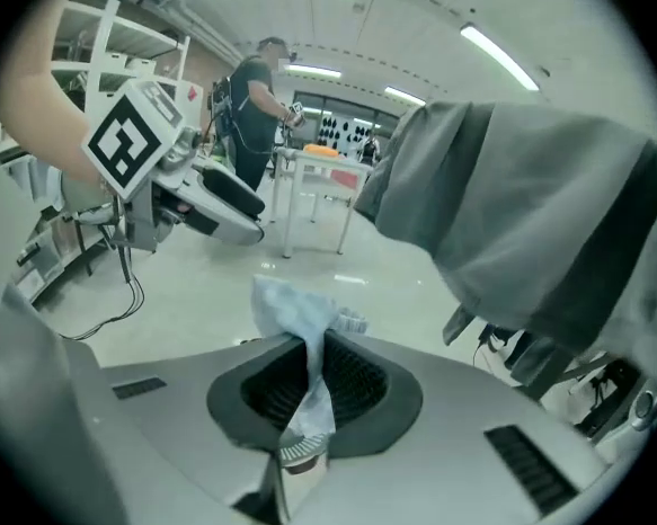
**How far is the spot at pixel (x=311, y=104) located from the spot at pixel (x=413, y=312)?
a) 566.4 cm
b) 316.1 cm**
a

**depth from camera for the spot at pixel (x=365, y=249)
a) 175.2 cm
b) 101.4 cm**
a

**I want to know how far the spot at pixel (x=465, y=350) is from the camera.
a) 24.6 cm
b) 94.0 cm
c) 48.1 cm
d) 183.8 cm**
b

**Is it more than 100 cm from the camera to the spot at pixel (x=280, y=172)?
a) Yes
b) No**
a

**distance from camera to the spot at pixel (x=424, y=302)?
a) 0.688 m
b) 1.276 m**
b

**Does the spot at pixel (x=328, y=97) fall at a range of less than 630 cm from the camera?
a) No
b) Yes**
b

